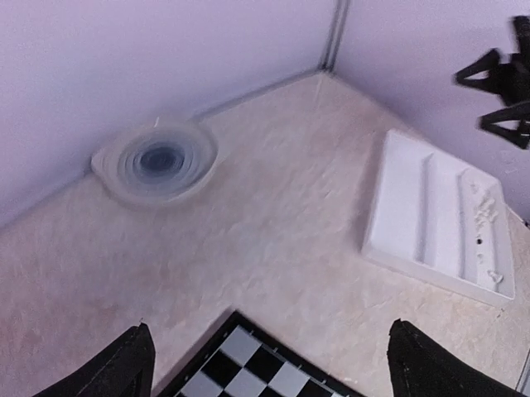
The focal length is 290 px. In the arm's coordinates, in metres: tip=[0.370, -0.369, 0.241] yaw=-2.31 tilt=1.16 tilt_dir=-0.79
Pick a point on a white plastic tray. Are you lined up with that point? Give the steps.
White plastic tray: at (439, 231)
Going straight down, the gripper lands at: (248, 383)
Error right in the picture ≈ 0.304 m
Error up in the picture ≈ 0.203 m
Picture right, in the arm's axes = (cos(yaw), sin(yaw)) = (cos(-2.31), sin(-2.31)) = (-0.674, -0.739)
Picture up, in the arm's axes = (-sin(yaw), cos(yaw)) = (0.739, -0.674)
Move = error right × picture right + error up × picture up = 0.304 × (-0.674, -0.739) + 0.203 × (0.739, -0.674) = (-0.055, -0.361) m
New position = tip + move = (0.370, -0.369) + (-0.055, -0.361) = (0.315, -0.730) m
Distance to move = √((-0.055)² + (-0.361)²) = 0.365 m
Lined up (within 0.02 m)? 0.365 ≥ 0.02, so no
